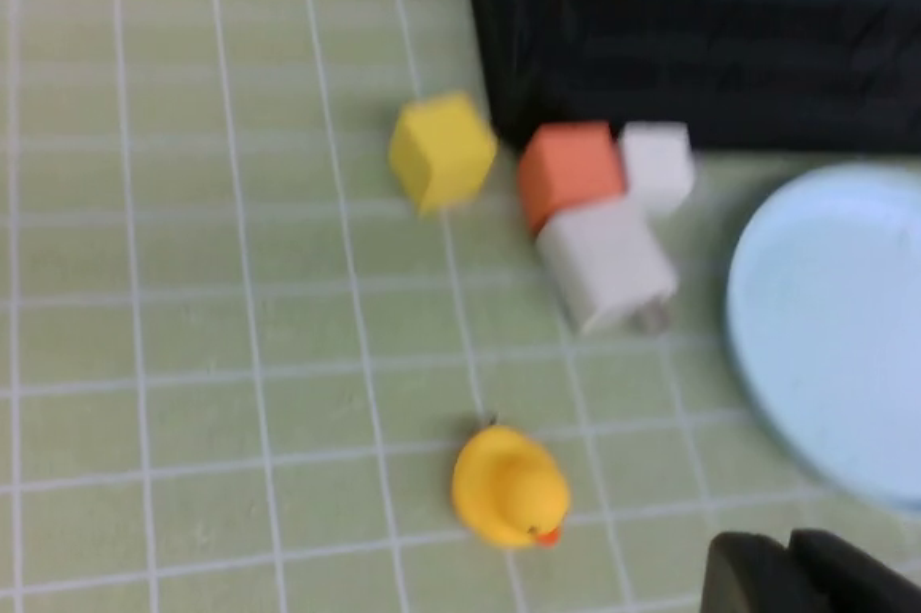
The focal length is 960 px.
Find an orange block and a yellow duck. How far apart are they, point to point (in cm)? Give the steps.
Orange block: pixel (568, 166), depth ≈ 44.6 cm
Yellow duck: pixel (512, 492), depth ≈ 37.5 cm
Gap across the image ≈ 14.6 cm
Depth gap = 44.6 - 37.5 = 7.1 cm
Total distance = sqrt(gap across the image^2 + depth gap^2) = sqrt(14.6^2 + 7.1^2) = 16.2 cm
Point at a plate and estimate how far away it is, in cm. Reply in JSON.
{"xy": [823, 288], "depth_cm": 48.7}
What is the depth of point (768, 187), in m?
0.509
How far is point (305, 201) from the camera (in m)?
0.452
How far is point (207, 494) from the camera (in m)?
0.387
